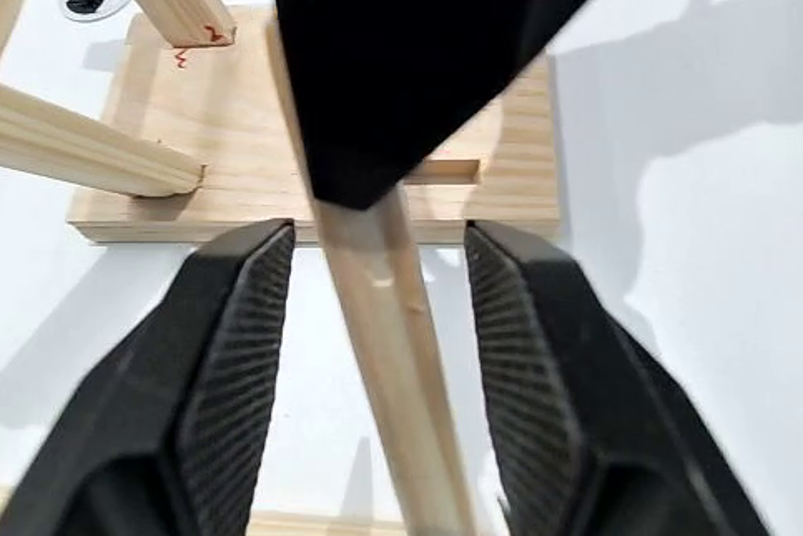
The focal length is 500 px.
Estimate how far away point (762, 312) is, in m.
0.223
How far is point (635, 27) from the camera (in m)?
0.289
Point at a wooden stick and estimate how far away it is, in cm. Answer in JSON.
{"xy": [371, 252], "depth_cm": 9.4}
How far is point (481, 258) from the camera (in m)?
0.097
